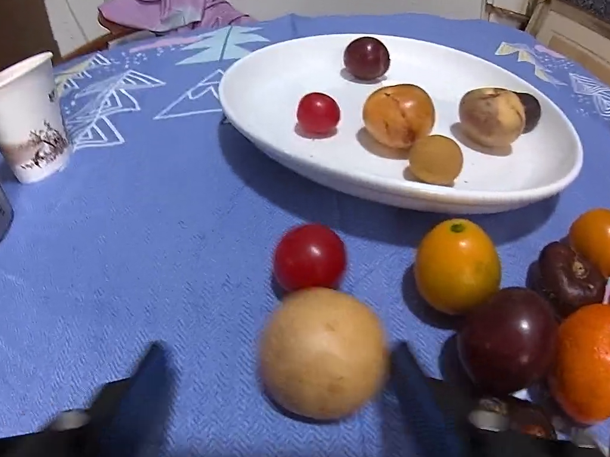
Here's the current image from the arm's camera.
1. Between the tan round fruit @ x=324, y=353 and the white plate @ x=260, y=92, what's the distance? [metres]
Around 0.210 m, point to point.
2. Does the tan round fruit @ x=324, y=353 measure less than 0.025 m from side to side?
no
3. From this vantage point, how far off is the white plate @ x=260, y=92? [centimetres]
It's roughly 25.0 cm from the lens.
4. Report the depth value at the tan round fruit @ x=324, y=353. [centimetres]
The camera is 10.3 cm from the tan round fruit @ x=324, y=353.
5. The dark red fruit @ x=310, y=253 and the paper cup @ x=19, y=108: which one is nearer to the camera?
The closer one is the dark red fruit.
